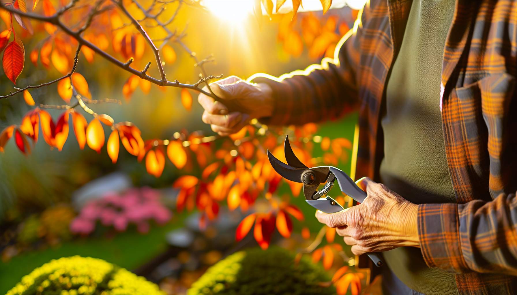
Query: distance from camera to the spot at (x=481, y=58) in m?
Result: Somewhere near 0.533 meters.
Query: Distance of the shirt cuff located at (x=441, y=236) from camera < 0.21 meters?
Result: No.
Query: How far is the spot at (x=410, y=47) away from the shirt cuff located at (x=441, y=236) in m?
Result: That's roughly 0.302 meters.
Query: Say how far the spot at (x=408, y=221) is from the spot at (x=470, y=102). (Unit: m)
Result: 0.173 meters or so.
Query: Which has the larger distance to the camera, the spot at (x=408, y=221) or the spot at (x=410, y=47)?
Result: The spot at (x=410, y=47) is the farther one.
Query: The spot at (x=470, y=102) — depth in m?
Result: Roughly 0.532 meters.
